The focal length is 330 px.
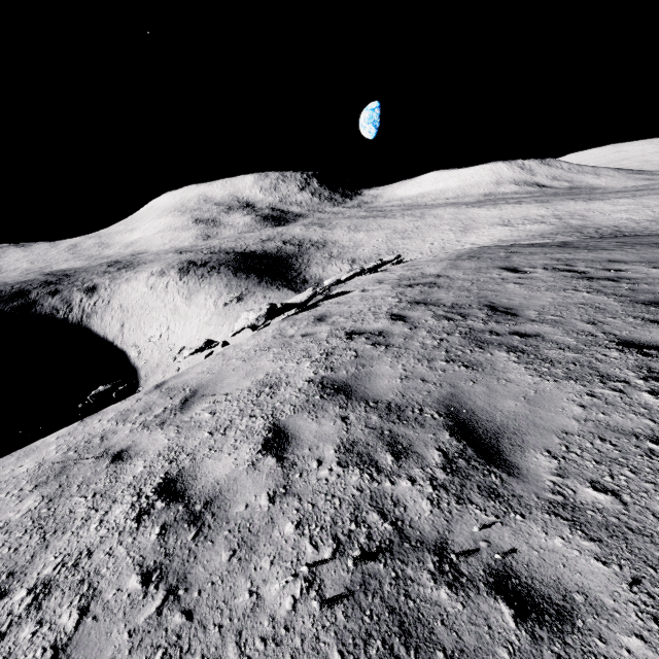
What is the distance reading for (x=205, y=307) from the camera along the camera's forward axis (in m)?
63.3

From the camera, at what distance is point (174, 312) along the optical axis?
63.9 m

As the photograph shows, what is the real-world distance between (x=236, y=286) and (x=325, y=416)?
219 feet

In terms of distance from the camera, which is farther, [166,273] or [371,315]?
[166,273]

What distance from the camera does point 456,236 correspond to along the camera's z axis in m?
77.4

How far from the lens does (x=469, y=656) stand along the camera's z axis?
1.62 m

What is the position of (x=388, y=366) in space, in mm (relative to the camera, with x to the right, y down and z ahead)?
(851, 525, 4734)

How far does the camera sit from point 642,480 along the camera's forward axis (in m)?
2.42

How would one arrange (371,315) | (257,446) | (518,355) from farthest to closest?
(371,315) → (518,355) → (257,446)

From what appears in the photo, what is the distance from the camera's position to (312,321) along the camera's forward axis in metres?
8.41

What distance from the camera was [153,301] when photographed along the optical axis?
218 ft

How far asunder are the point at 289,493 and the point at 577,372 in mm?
3597

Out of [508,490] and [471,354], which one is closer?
[508,490]

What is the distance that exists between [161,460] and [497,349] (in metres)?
4.58

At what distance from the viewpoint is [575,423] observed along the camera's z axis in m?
3.09

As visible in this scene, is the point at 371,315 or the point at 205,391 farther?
the point at 371,315

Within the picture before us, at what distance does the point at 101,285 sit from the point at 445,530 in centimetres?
8642

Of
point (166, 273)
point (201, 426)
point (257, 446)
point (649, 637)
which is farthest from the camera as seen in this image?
point (166, 273)

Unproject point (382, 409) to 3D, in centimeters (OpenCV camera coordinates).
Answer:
(60, 90, 372)

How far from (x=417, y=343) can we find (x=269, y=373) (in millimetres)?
2477

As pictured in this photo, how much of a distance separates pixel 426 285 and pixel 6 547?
8900mm

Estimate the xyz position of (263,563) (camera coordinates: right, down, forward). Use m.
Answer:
(-0.44, 1.56, 2.20)

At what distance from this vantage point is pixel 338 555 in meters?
2.19
